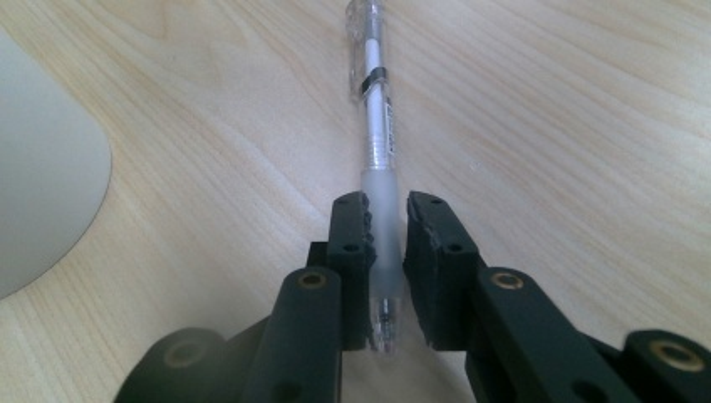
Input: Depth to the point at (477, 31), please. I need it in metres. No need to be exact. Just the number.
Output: 0.15
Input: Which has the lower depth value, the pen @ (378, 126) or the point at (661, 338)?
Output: point at (661, 338)
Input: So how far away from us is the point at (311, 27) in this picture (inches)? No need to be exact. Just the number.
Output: 6
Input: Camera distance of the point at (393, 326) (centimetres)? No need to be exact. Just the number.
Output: 9
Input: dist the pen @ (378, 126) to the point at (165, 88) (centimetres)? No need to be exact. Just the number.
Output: 9
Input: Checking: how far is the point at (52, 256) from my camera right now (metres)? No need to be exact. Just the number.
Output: 0.11
